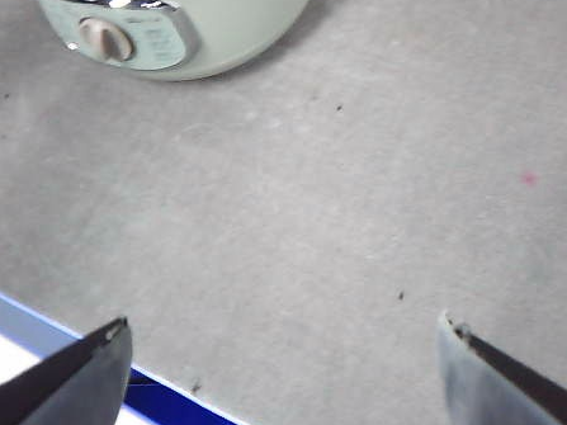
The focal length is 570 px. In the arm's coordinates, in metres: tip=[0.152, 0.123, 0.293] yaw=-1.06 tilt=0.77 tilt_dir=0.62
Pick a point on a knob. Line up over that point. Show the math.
Knob: at (107, 39)
Going straight down, the gripper lands at: (332, 417)
Offset right in the picture ~ -0.152 m
Offset up in the picture ~ 0.250 m
Picture right, in the arm's axes = (cos(yaw), sin(yaw)) = (cos(-1.06), sin(-1.06)) = (0.489, -0.872)
Picture up, in the arm's axes = (-sin(yaw), cos(yaw)) = (0.872, 0.489)
Move = offset right * picture right + offset up * picture up = -0.152 * (0.489, -0.872) + 0.250 * (0.872, 0.489) = (0.144, 0.255) m
Goal = tip + move = (0.152, 0.123) + (0.144, 0.255) = (0.296, 0.378) m
Distance to move = sqrt(0.144**2 + 0.255**2) = 0.293 m
Already lined up (within 0.02 m)? 0.293 >= 0.02, so no
